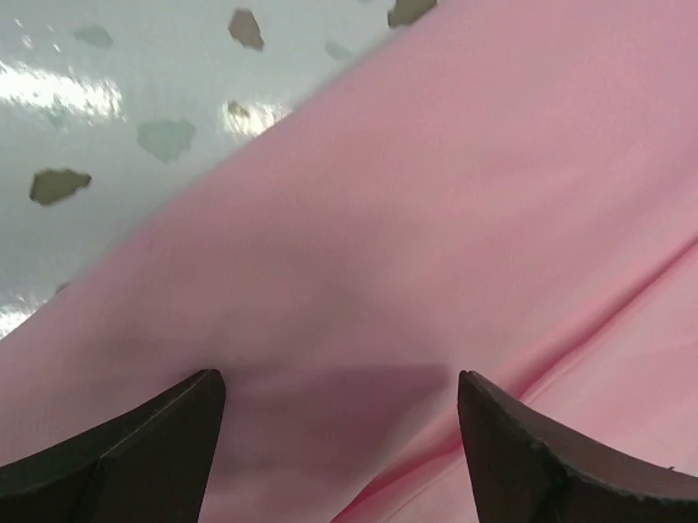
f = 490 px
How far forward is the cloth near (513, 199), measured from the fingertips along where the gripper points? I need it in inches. 2.2 inches.
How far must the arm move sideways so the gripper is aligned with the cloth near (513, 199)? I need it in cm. Right 6.0 centimetres.
